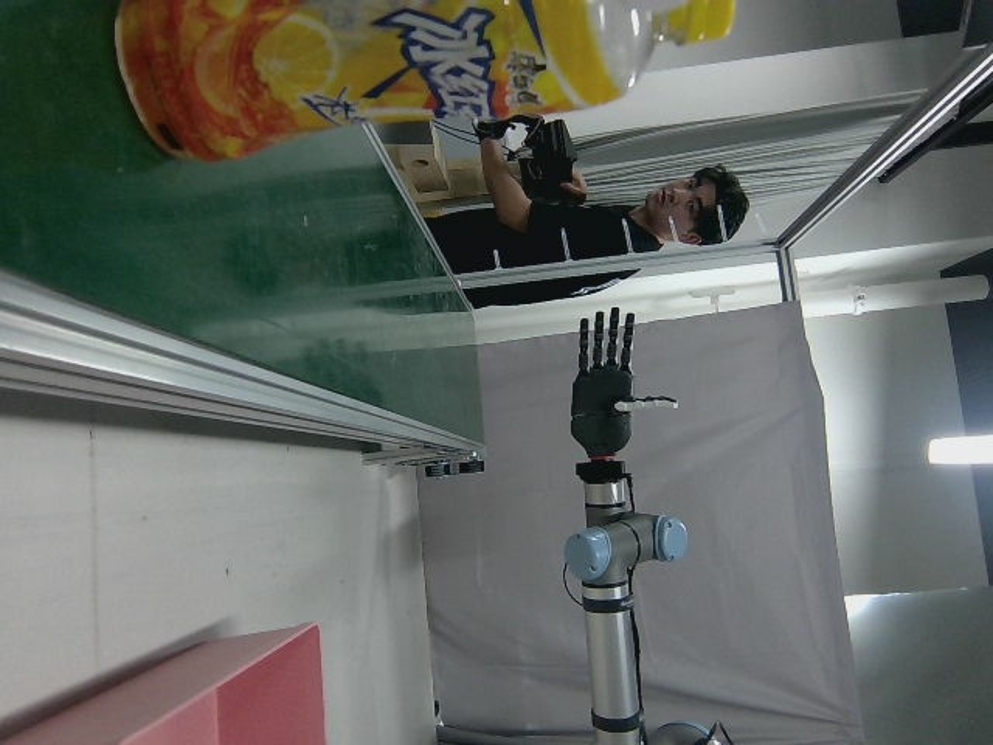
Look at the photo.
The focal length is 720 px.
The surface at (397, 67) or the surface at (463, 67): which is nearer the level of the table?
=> The surface at (397, 67) is lower.
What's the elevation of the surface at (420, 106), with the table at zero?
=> It's 10.2 cm up.
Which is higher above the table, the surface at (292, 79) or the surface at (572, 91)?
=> It's the surface at (572, 91).
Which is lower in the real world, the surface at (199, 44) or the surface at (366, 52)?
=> It's the surface at (199, 44).
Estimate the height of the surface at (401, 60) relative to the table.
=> Its height is 9.9 cm.
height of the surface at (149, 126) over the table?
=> It's 0.0 cm up.
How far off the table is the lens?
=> The camera is at 14.0 cm.
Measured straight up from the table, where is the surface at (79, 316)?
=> Its height is 0.0 cm.
